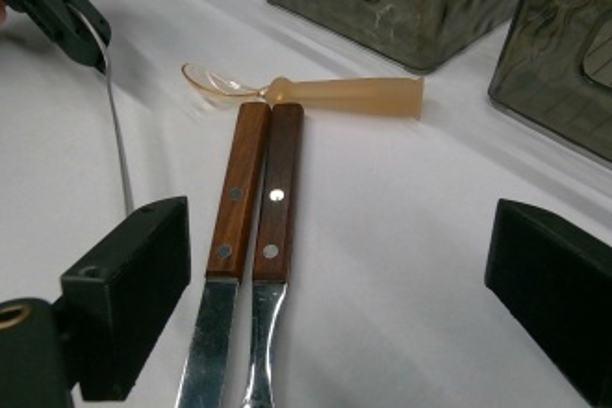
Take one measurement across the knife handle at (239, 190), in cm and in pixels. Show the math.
Real span ≈ 1.5 cm
Endpoints: (222, 187), (255, 194)
Span in the image = √((255 - 222)² + (194 - 187)²) = 34 px
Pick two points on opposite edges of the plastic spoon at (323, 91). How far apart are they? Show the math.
Real span ≈ 13.0 cm
Endpoints: (192, 83), (422, 98)
Span in the image = √((422 - 192)² + (98 - 83)²) = 230 px
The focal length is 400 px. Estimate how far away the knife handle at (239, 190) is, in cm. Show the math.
Depth = focal length · real span / span in the image = 400 · 1.5 / 34 = 17.6 cm
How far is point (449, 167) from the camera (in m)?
0.181
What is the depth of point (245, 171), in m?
0.176
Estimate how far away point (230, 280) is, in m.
0.147
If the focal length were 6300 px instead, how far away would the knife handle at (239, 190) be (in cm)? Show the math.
Depth = focal length · real span / span in the image = 6300 · 1.5 / 34 = 277.9 cm
